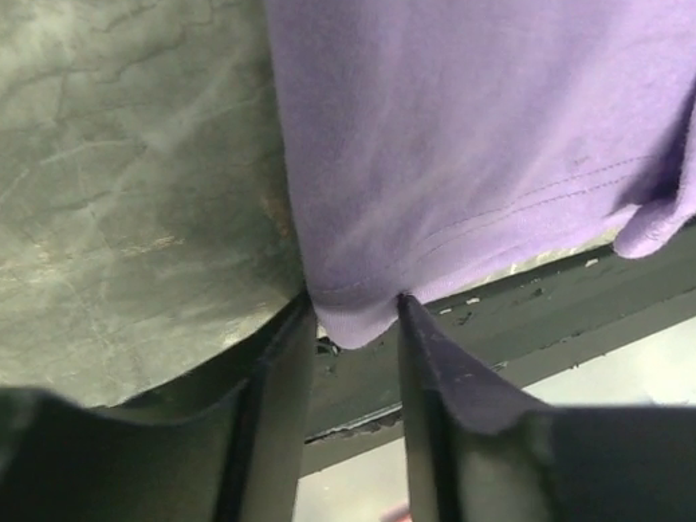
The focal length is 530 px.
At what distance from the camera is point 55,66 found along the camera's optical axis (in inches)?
3.04

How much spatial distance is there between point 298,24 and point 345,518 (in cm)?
40.1

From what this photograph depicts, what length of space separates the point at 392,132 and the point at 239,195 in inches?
1.35

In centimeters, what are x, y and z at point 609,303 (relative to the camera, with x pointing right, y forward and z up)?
(12.1, 23.7, -2.0)

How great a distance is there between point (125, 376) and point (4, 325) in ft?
0.13

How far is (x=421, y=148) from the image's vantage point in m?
0.11

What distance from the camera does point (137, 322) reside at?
0.433ft

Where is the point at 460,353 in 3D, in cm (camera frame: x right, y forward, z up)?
(2.1, 9.8, -1.7)

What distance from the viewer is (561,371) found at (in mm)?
291

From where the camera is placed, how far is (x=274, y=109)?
0.316ft

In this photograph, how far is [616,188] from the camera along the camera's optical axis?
143mm

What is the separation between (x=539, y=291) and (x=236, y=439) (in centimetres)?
16.1

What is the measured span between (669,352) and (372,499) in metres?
0.24

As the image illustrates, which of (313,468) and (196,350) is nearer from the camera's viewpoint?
(196,350)

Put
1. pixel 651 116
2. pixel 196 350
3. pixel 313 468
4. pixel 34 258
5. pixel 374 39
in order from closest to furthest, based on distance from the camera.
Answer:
pixel 374 39 < pixel 34 258 < pixel 651 116 < pixel 196 350 < pixel 313 468

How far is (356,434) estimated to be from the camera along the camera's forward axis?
0.24 metres

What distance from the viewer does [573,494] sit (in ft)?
0.10

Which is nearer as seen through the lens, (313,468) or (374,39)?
(374,39)

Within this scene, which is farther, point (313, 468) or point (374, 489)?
point (374, 489)

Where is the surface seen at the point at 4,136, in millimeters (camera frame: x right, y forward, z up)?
(-53, 83, 19)

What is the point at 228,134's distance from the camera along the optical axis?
0.10 metres

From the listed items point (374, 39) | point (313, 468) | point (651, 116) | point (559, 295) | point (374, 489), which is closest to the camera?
point (374, 39)

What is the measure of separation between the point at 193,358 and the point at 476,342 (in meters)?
0.12
